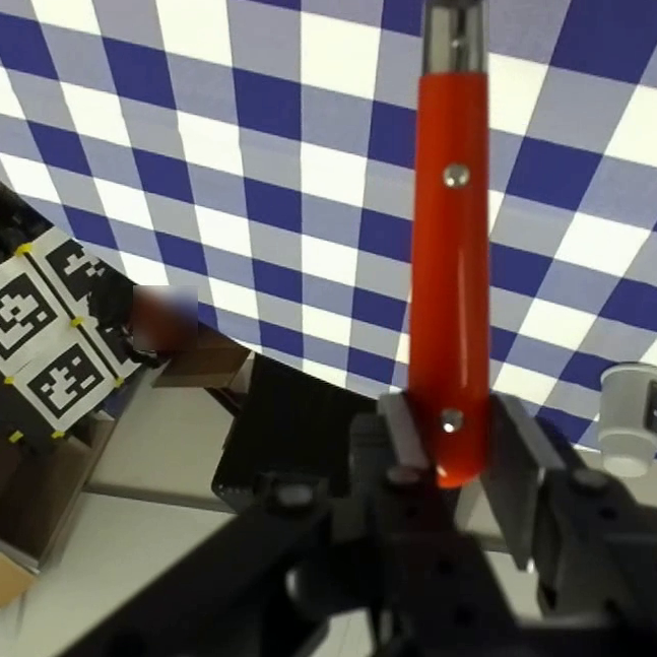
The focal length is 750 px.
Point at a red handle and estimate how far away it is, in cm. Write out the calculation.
Pixel: (448, 255)
Opposite edges: (412, 279), (487, 279)
Size in the image = 487 - 412 = 75 px
True size ≈ 1.6 cm
Distance = focal length × true size / size in the image = 750 × 1.6 / 75 = 16.0 cm
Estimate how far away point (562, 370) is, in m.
0.556
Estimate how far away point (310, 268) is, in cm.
55.3
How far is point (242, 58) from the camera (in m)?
0.406
